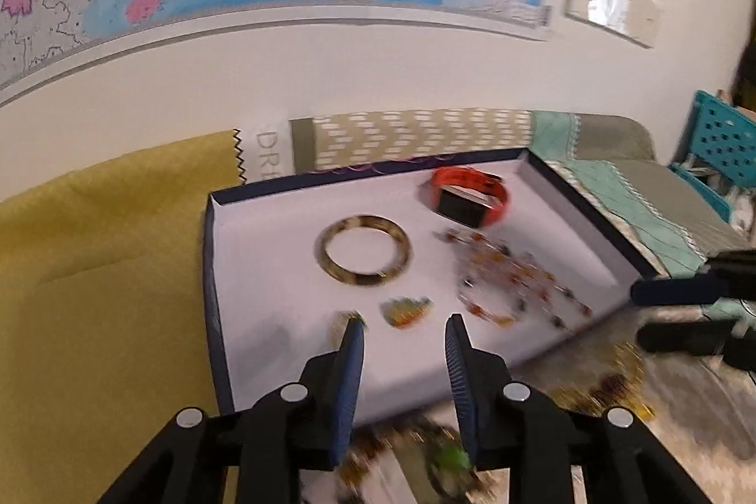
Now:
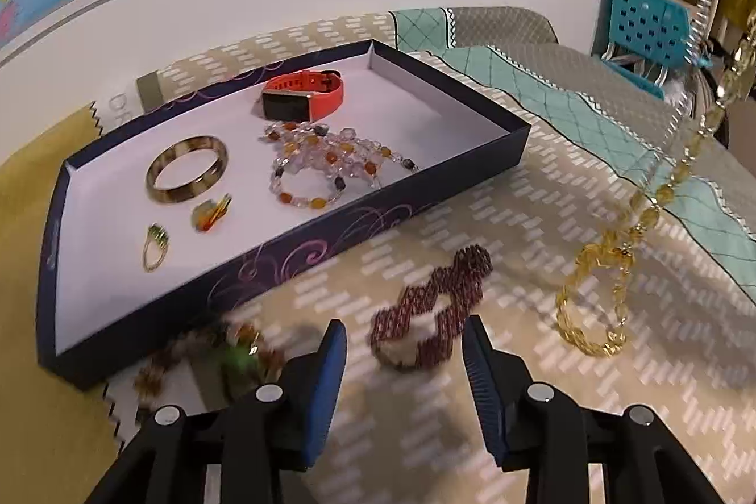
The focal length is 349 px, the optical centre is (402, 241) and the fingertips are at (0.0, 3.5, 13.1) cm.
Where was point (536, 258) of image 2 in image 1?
[652, 387]
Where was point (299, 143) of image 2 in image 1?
[483, 256]
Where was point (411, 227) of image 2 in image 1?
[570, 352]
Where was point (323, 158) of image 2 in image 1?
[505, 278]
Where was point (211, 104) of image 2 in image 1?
[379, 179]
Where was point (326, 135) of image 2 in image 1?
[509, 255]
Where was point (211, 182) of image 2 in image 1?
[397, 272]
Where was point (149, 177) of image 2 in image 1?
[320, 245]
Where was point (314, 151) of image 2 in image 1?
[497, 268]
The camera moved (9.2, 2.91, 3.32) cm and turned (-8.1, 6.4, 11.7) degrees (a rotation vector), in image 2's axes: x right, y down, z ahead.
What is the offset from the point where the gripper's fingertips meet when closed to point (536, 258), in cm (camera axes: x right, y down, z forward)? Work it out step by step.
Match in image 1: (652, 387)
Lens distortion: too large to triangulate
Depth by eye ≈ 17.3 cm
Right of the camera ≈ 7.0 cm
Down from the camera ≈ 0.9 cm
Offset = (right, down, depth) - fingertips = (7.0, 0.9, 17.3) - (0.0, 3.5, 13.1) = (7.0, -2.6, 4.2) cm
Between the fingers? no
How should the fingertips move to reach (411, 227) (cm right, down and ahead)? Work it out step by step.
Match in image 1: (570, 352)
Lens distortion: too large to triangulate
Depth by eye ≈ 18.3 cm
Right of the camera = (x - centre x) * depth / focal length = (411 - 402) * 18.3 / 349 = 0.5 cm
Down from the camera = (y - centre y) * depth / focal length = (227 - 241) * 18.3 / 349 = -0.7 cm
Offset = (right, down, depth) - fingertips = (0.5, -0.7, 18.3) - (0.0, 3.5, 13.1) = (0.5, -4.2, 5.2) cm
Between the fingers? no
